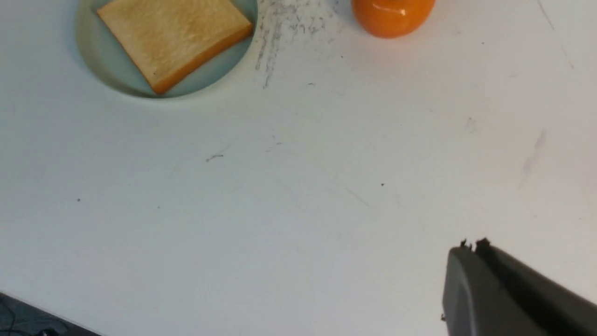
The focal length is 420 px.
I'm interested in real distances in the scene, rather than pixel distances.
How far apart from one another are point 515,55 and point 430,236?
212 mm

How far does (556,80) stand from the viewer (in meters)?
0.43

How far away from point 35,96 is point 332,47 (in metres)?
0.31

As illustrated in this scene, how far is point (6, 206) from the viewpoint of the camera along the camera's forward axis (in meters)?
0.40

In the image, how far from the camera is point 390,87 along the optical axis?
430 millimetres

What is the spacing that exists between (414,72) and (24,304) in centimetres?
42.8

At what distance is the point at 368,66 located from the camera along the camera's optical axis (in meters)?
0.44

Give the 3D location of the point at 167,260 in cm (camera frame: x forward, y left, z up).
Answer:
(38.6, 12.7, -7.7)

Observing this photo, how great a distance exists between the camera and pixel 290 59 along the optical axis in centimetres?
44.0

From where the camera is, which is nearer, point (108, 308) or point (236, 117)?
point (108, 308)

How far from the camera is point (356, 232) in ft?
1.28

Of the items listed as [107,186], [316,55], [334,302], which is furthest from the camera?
[316,55]

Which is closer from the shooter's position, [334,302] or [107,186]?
[334,302]

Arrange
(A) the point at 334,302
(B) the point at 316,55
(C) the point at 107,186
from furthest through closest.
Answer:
(B) the point at 316,55
(C) the point at 107,186
(A) the point at 334,302

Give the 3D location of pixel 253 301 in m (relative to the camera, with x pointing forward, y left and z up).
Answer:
(0.375, 0.048, -0.111)

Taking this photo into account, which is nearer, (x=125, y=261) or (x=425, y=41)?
(x=125, y=261)

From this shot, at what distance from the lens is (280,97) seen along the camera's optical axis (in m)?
0.43

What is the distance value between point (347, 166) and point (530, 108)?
0.629 feet

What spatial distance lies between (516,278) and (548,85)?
15.99 inches

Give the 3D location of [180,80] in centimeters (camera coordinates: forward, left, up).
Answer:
(42.8, 12.8, 9.6)

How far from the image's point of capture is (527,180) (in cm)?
40.2

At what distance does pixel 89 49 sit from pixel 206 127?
0.15 meters

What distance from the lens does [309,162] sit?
410mm
